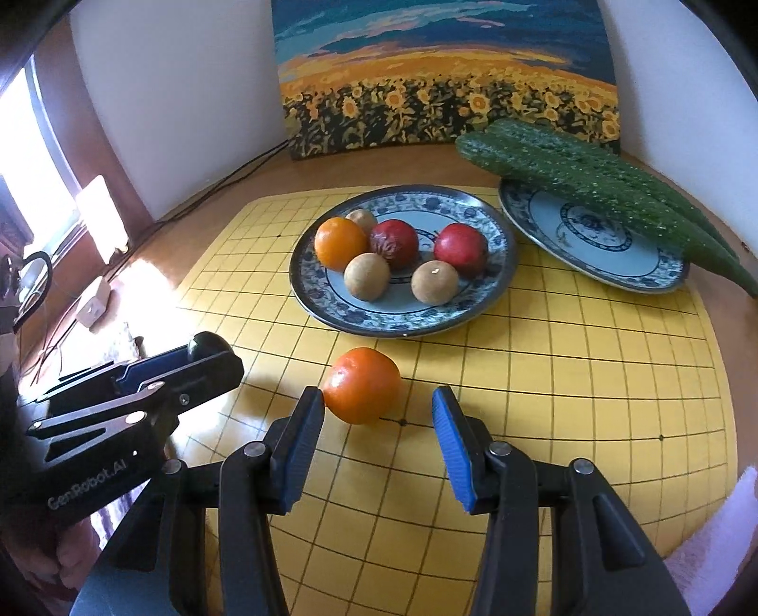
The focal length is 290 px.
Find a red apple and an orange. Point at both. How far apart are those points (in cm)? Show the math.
Red apple: pixel (459, 244), depth ≈ 14.5 cm
Orange: pixel (361, 385), depth ≈ 11.0 cm
Difference in the image plane ≈ 8.1 cm
Depth difference = 14.5 - 11.0 = 3.5 cm
Distance = √(difference in the image plane² + depth difference²) = √(8.1² + 3.5²) = 8.8 cm
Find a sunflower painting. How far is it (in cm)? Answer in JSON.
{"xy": [369, 73], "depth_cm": 28.1}
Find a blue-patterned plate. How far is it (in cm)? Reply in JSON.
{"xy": [427, 208], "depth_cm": 21.3}
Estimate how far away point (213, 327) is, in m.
0.184
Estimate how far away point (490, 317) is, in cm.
15.0
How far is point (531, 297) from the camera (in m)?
0.153
